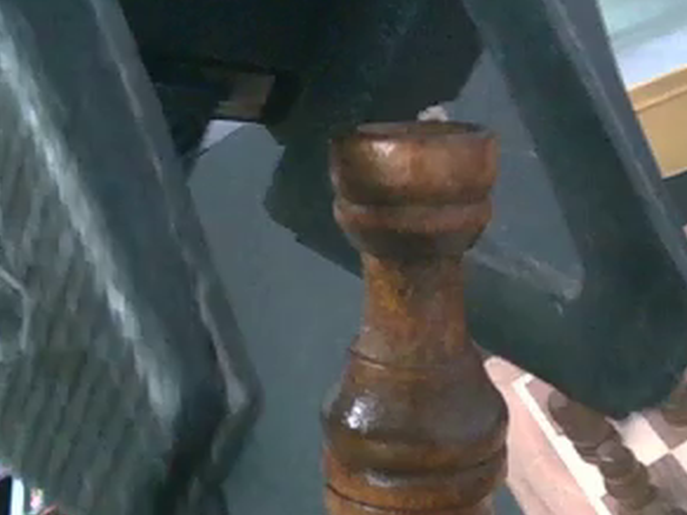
Input: depth of the point at column 8, row 337
Output: I'd estimate 6.7 cm.
Input: Work out how far the point at column 335, row 19 is from the point at column 436, row 393.
Output: About 7.4 cm apart.
Input: The point at column 608, row 102 — depth?
Output: Maybe 10.0 cm.
Input: which one is more distant the point at column 436, row 393 or the point at column 335, row 19
Output: That would be the point at column 335, row 19.
Input: Tell me how far into the scene the point at column 603, row 318 sits, measured from the camera.
Output: I'd estimate 10.2 cm.
